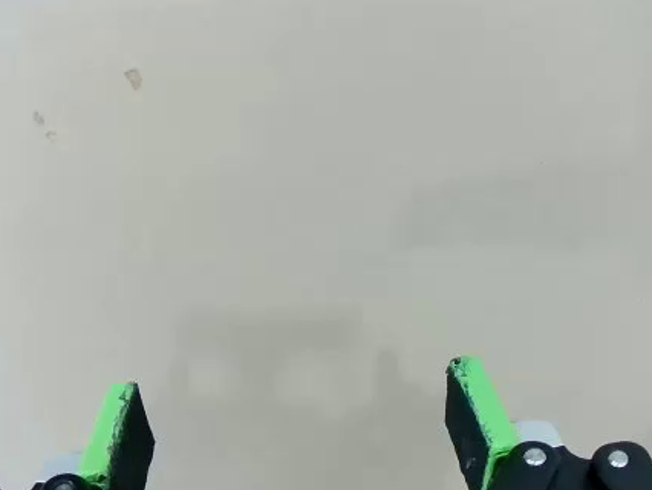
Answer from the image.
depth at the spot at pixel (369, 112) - 25.4 cm
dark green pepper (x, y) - dark green pepper not visible
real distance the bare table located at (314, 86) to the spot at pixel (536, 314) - 14.9 cm
